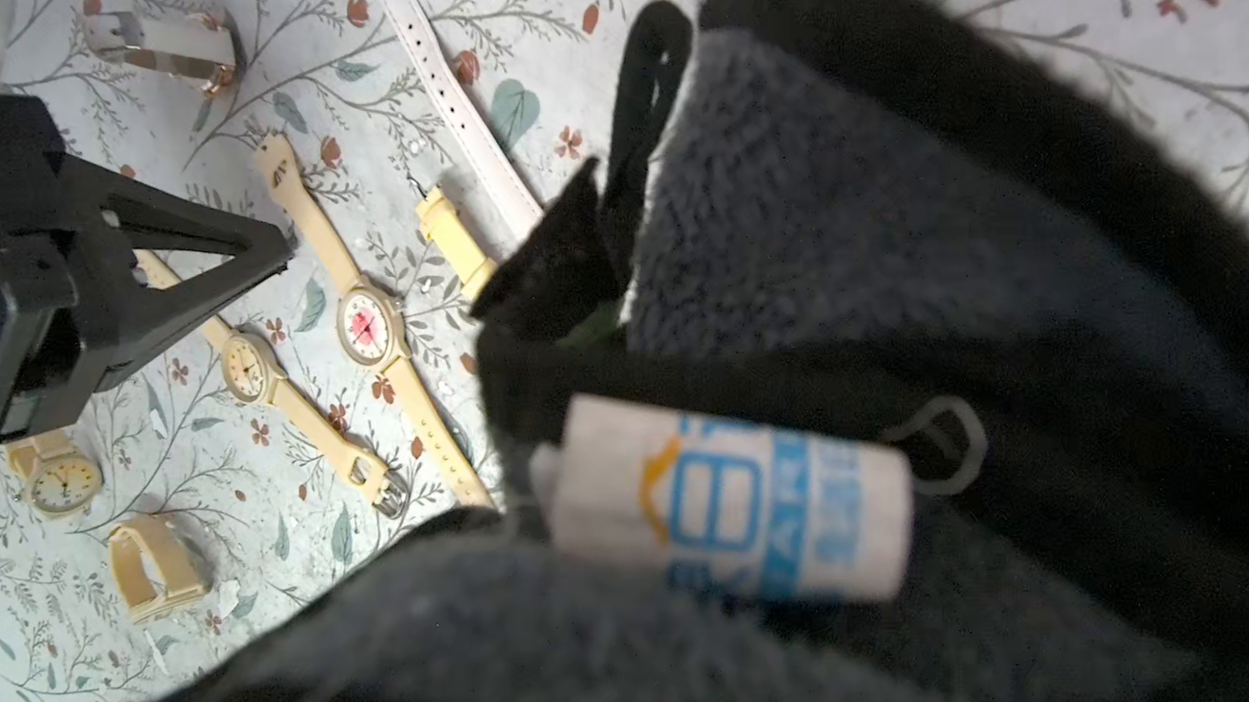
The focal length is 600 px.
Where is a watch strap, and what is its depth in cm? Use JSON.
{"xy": [276, 157], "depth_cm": 26.2}
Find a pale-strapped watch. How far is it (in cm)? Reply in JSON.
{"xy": [371, 319], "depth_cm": 25.7}
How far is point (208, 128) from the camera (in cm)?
27.5
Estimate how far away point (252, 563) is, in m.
0.322
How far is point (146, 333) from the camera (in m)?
0.194
